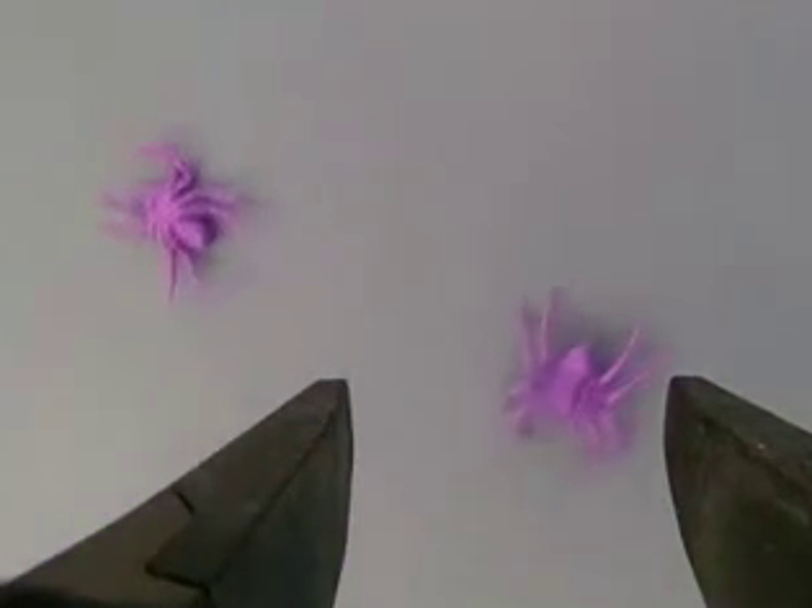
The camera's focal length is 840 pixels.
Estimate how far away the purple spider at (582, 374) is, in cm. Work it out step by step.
Actual size ≈ 2.2 cm
Edge pixels: (523, 359), (635, 388)
Size in pixels = √((635 − 523)² + (388 − 359)²) = 116 px
Distance from the camera = focal length × actual size ÷ size in pixels = 840 × 2.2 ÷ 116 = 15.9 cm
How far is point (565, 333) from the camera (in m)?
0.161
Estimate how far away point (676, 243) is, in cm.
14.9
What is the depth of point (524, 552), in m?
0.176
